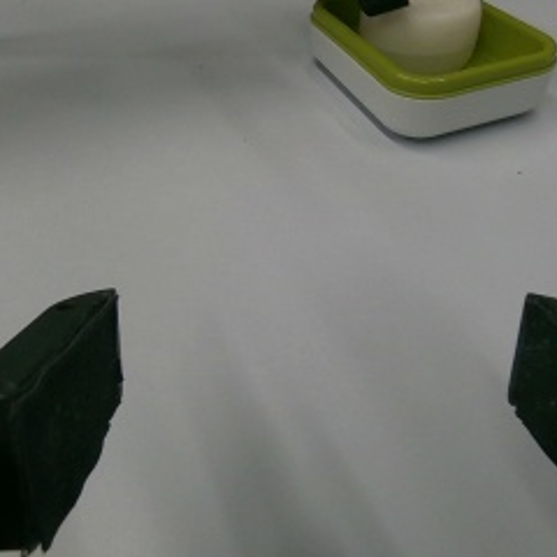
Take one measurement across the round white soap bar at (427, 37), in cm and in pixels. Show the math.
Actual size ≈ 5.8 cm
Endpoints: (365, 37), (476, 37)
Size in pixels = 476 - 365 = 111 px
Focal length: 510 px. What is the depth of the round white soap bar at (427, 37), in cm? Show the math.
Distance from the camera = focal length · actual size / size in pixels = 510 · 5.8 / 111 = 26.6 cm
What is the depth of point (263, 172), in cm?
25.1
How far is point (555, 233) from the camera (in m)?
0.21
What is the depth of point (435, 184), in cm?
23.7
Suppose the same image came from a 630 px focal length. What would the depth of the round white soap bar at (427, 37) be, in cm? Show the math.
Distance from the camera = focal length · actual size / size in pixels = 630 · 5.8 / 111 = 32.9 cm
